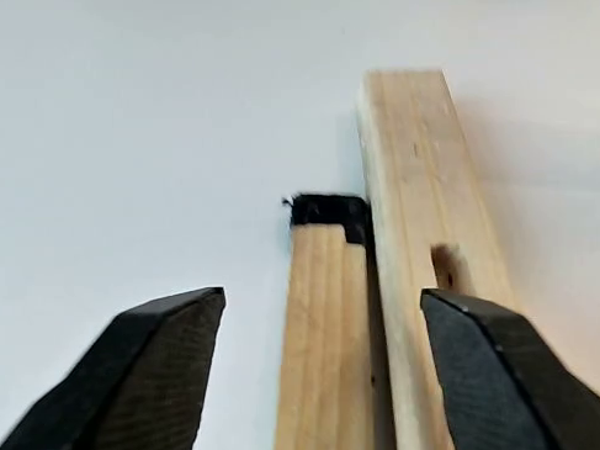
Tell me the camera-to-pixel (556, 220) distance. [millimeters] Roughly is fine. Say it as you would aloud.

One hundred forty-eight millimetres.

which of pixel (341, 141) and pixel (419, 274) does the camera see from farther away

Pixel (341, 141).

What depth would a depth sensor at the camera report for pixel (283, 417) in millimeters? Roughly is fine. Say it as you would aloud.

Ninety-seven millimetres.

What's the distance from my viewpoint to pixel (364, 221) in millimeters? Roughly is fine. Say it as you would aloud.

One hundred forty millimetres.

